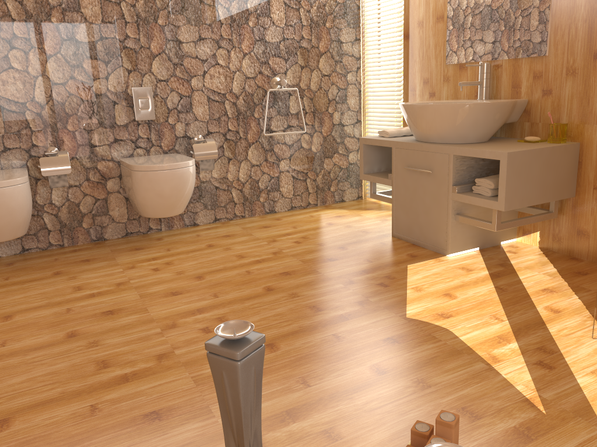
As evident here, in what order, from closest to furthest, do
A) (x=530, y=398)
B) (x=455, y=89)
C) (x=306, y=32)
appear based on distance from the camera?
(x=530, y=398)
(x=455, y=89)
(x=306, y=32)

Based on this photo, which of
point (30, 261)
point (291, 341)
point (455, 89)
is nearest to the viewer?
point (291, 341)

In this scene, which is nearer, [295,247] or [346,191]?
[295,247]

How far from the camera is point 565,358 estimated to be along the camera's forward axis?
1663 millimetres

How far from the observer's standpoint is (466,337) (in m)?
1.82

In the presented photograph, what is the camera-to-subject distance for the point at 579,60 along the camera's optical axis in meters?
2.42

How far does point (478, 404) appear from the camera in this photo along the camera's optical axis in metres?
1.45

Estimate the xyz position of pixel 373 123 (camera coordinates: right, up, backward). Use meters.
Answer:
(0.57, 0.76, -3.91)

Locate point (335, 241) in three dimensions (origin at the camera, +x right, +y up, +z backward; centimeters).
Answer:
(22, -11, -304)

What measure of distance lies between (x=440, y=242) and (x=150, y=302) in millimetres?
1490

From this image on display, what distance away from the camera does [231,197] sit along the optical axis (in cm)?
360

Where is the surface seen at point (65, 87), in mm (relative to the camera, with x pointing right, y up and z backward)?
(-1343, 785, -2982)

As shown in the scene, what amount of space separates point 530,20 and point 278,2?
1632 mm

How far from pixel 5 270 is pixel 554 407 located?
267 centimetres

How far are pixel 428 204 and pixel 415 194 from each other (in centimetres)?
11

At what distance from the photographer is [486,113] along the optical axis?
2.53 m

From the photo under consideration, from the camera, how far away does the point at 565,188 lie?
2495mm

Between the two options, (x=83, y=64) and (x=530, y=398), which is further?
(x=83, y=64)

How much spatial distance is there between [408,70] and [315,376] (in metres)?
2.48

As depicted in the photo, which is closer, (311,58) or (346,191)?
(311,58)

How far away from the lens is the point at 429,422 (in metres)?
1.38

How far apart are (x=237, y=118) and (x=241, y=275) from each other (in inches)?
54.0

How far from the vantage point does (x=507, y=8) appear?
2.71 metres
